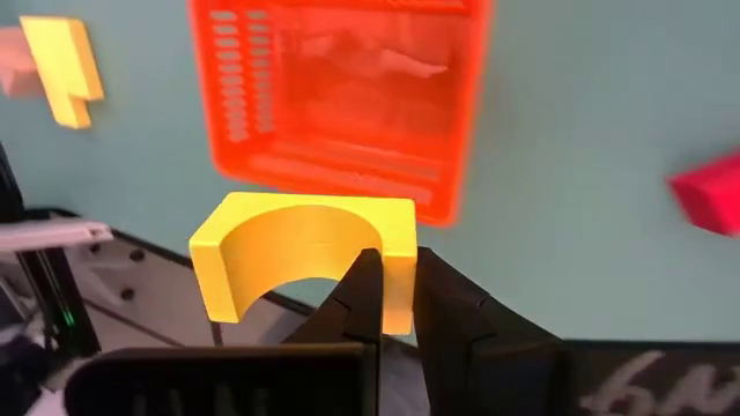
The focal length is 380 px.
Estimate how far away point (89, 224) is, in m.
0.431
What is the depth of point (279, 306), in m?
0.369
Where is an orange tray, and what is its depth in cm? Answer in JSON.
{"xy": [340, 76], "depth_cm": 23.9}
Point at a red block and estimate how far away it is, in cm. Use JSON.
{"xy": [705, 188], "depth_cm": 17.8}
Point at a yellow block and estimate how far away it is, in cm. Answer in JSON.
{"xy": [275, 238], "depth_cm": 11.7}
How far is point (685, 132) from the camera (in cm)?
18.4
